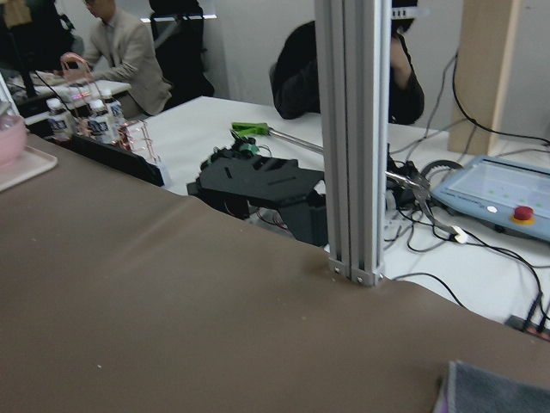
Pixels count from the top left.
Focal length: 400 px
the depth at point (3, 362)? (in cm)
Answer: Approximately 47.9 centimetres.
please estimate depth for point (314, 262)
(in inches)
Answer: Approximately 21.8 inches.
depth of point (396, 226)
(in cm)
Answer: Approximately 76.0 centimetres.
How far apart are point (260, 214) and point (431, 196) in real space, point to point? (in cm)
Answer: Approximately 34.1 centimetres.
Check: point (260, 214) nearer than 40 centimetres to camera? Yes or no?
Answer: No.
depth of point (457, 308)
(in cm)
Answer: Approximately 45.3 centimetres.
